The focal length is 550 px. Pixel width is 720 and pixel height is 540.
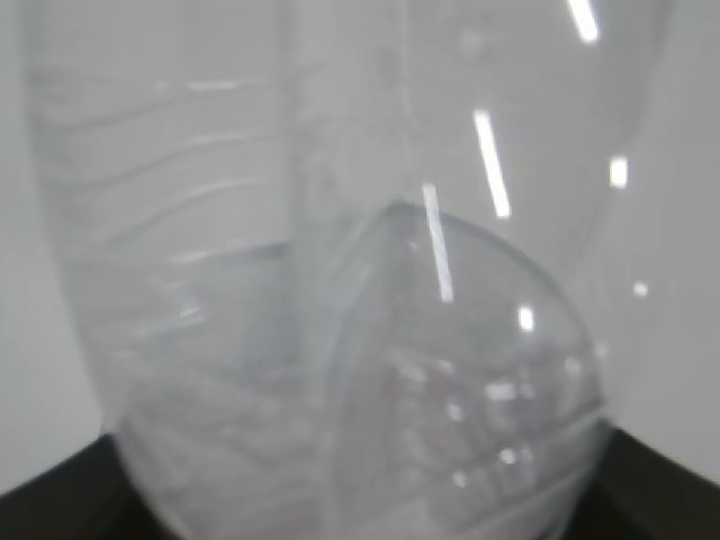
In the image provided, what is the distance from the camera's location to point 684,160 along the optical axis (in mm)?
309

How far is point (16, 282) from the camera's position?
31.8cm

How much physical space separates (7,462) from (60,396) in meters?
0.051

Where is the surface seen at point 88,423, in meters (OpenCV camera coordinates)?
(-0.188, 0.119, 0.383)

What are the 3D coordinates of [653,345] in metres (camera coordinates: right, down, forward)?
(0.163, 0.054, 0.313)

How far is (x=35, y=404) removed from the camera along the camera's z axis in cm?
33.3

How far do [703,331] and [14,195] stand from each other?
1.273 feet

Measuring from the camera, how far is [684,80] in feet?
1.023

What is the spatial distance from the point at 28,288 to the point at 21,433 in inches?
3.31

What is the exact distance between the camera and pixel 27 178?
0.325 meters

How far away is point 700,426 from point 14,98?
0.420 metres

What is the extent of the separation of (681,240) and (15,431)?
390mm

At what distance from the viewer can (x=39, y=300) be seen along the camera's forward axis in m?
0.336

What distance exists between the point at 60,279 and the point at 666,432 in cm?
36.7

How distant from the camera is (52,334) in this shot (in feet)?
1.135

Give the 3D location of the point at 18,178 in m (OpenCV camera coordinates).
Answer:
(-0.197, -0.041, 0.318)

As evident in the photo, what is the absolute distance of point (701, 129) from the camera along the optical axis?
304 mm

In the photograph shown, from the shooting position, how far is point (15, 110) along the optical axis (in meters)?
0.317
